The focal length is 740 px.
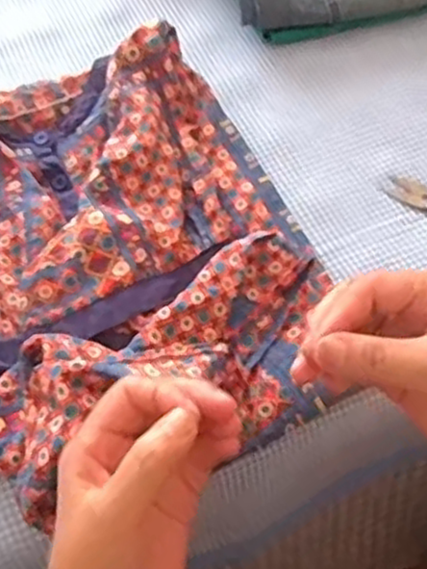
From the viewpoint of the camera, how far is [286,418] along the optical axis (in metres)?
0.48

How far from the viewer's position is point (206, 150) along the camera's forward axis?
59.2cm

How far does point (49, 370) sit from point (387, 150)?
0.34 meters

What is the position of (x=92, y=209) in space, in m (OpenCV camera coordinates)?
(-0.087, -0.054, 0.531)

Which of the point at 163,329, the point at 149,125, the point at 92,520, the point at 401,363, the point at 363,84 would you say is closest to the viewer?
the point at 92,520

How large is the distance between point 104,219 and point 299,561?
335mm

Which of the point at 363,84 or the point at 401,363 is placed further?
the point at 363,84

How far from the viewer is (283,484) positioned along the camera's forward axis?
0.50 meters

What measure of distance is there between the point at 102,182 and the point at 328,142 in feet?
0.63

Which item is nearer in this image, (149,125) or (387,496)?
(149,125)

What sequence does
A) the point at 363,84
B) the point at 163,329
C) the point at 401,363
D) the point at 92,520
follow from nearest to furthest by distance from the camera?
the point at 92,520 < the point at 401,363 < the point at 163,329 < the point at 363,84

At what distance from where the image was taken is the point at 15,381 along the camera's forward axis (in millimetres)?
471

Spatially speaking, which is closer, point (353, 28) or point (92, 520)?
point (92, 520)

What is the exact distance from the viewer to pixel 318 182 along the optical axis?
1.966 ft

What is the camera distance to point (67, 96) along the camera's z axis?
616 millimetres

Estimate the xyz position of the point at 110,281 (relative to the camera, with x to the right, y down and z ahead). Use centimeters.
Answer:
(-7.1, -0.2, 50.8)

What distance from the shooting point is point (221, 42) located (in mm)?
666

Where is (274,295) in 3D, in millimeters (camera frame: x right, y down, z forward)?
(42, 7, 523)

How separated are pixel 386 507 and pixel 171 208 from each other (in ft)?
1.10

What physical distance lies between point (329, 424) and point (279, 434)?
3.4cm

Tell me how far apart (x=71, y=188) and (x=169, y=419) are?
0.30m

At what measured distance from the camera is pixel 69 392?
413mm

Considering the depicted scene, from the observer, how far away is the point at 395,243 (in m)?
0.57
